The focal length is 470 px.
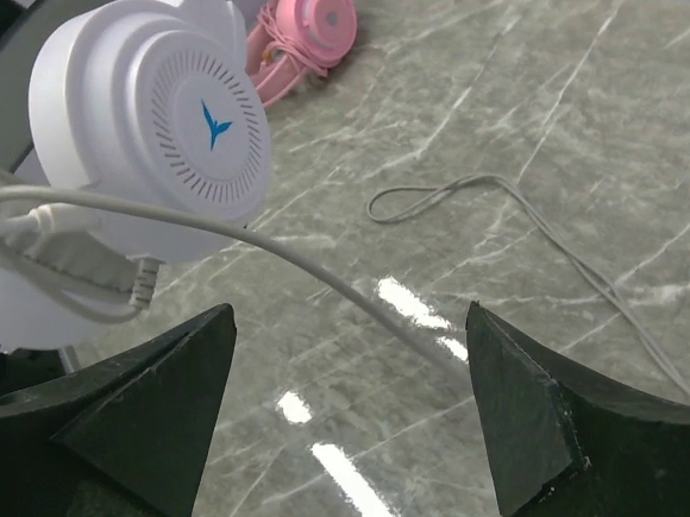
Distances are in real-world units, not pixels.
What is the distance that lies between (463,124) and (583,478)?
1.503ft

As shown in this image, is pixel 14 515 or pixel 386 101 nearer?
pixel 14 515

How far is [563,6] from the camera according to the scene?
0.496m

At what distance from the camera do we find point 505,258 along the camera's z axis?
0.393 m

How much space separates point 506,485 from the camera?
10.5 centimetres

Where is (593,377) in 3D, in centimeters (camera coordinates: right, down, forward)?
(4.7, 2.3, 8.7)

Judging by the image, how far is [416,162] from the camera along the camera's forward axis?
0.486 meters

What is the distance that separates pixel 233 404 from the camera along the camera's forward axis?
449 millimetres

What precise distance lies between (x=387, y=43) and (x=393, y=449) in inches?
19.35

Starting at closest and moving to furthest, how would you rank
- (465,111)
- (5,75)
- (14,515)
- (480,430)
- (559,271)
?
(14,515)
(5,75)
(480,430)
(559,271)
(465,111)

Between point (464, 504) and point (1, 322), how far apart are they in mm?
295

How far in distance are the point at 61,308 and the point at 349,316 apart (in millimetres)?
286

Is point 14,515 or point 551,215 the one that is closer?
point 14,515

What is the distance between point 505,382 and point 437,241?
33.1 cm

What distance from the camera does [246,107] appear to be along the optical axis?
0.628 feet

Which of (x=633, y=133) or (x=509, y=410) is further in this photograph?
(x=633, y=133)

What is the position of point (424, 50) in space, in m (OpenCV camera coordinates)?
(0.097, -0.254, 0.564)

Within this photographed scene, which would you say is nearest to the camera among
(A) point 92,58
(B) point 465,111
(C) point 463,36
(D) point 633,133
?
(A) point 92,58

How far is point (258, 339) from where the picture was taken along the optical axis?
1.550 ft

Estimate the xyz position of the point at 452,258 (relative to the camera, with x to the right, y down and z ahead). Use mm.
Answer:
(96, 0, 415)

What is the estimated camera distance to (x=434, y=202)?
17.82 inches

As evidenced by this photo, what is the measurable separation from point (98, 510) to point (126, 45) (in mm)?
134

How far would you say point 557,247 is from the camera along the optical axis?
37.6cm
